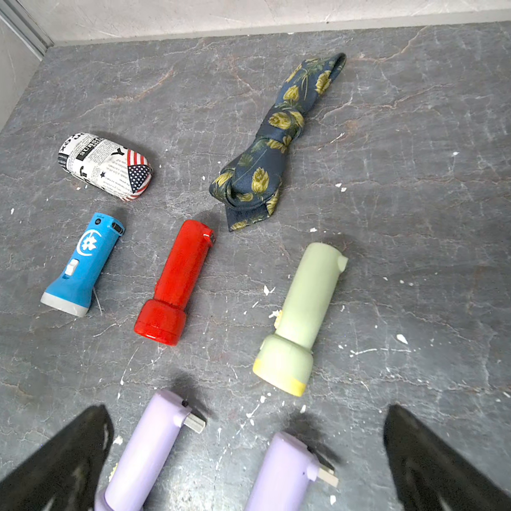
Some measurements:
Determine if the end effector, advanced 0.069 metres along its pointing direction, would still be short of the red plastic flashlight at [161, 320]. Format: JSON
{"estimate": true}
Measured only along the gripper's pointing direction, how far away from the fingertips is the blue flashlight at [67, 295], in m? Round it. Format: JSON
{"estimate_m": 0.20}
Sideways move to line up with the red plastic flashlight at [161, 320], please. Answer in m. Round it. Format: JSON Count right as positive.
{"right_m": -0.09}
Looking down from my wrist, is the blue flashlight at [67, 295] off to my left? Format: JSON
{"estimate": true}
